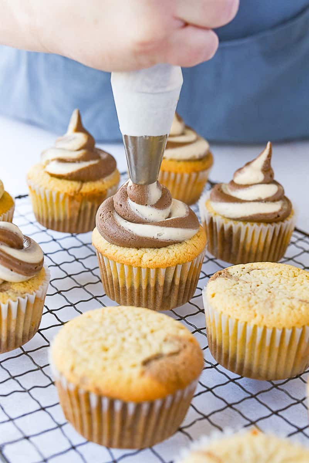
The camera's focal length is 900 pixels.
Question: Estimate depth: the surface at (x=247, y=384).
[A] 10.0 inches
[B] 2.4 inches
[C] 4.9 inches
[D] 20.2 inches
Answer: D

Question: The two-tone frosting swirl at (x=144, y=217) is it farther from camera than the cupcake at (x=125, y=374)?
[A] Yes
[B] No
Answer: A

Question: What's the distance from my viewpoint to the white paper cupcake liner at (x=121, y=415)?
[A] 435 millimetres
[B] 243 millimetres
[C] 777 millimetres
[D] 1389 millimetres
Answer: A

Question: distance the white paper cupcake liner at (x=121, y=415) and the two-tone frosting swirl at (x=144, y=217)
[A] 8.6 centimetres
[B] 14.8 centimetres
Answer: B

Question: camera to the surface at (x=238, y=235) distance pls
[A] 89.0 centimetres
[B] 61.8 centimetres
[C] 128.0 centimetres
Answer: B

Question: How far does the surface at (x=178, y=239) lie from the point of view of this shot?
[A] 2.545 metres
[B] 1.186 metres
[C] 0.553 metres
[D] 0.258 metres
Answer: C

